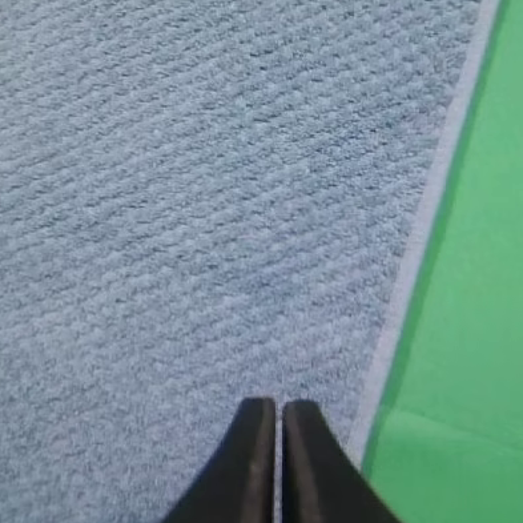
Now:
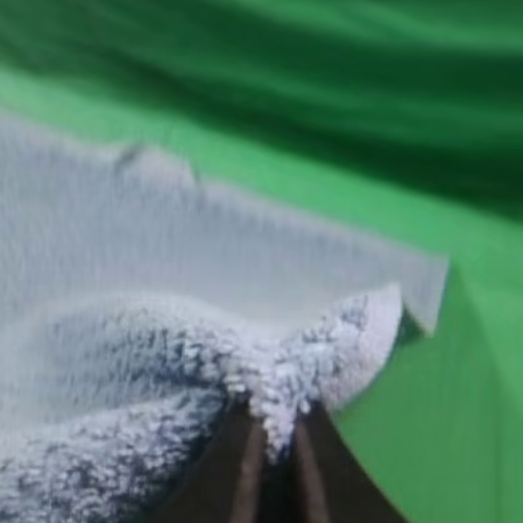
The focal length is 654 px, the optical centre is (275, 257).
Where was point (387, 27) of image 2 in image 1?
out of view
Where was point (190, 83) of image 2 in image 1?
out of view
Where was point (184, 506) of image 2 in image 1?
on the gripper
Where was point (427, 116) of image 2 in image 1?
out of view
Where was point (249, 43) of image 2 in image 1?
out of view
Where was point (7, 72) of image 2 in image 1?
out of view
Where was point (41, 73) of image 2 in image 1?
out of view
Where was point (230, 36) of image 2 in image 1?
out of view
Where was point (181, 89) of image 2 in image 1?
out of view
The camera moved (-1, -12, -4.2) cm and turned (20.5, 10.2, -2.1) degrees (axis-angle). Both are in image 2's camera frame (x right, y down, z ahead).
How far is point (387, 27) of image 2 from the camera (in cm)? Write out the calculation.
In image 1: out of view, so can't triangulate
Estimated depth ≈ 38.2 cm
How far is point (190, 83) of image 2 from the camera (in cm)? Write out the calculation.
In image 1: out of view, so can't triangulate
Estimated depth ≈ 48.1 cm
